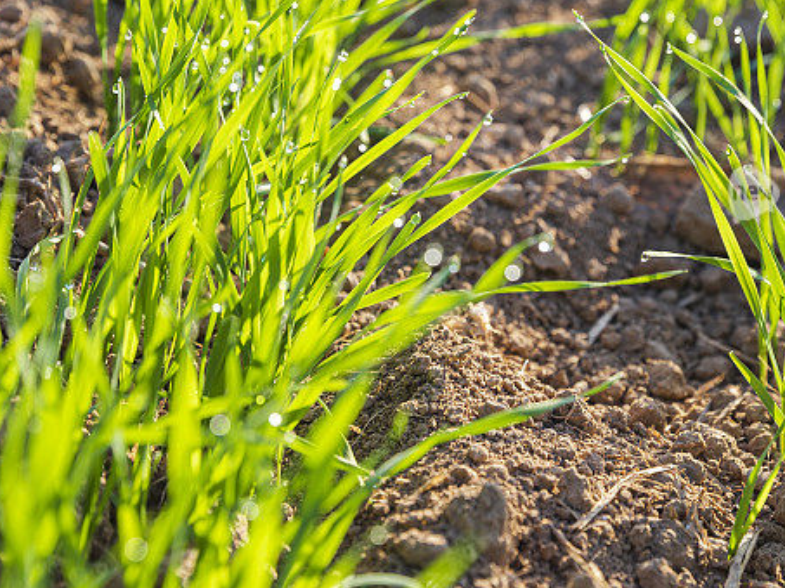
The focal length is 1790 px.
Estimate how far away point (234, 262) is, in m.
0.572
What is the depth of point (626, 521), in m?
0.561
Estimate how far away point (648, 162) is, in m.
0.747
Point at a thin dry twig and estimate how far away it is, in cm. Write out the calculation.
Position in the image: (614, 495)
Edges: (574, 526), (669, 467)
Apparent size = √((669 − 574)² + (526 − 467)²) = 112 px
Physical size ≈ 3.6 cm
Depth = focal length × physical size ÷ apparent size = 1790 × 3.6 ÷ 112 = 57.5 cm
